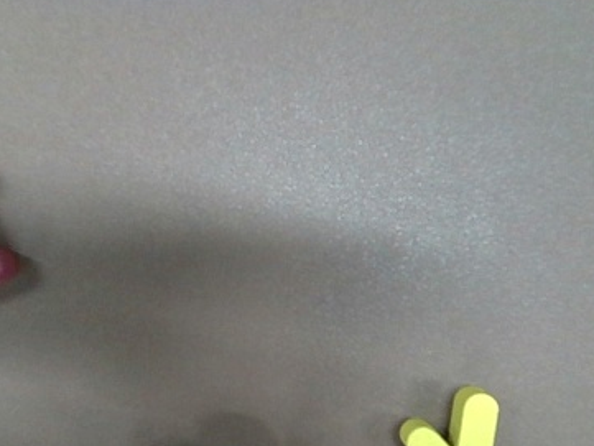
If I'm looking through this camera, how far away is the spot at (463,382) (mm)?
152

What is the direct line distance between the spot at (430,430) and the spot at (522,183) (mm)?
61

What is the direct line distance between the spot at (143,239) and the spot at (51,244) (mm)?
22

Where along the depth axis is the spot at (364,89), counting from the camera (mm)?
151

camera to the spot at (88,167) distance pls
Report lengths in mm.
147

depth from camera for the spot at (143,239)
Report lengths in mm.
148

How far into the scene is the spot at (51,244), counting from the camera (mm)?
147

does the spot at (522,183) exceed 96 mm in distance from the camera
Yes.

